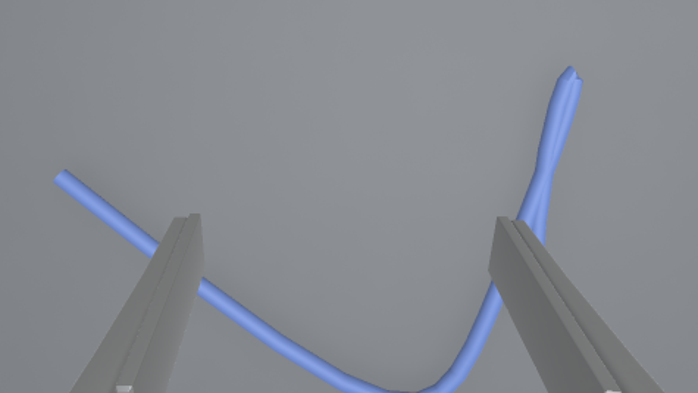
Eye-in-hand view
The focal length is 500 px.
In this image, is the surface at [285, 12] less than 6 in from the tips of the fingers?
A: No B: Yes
B
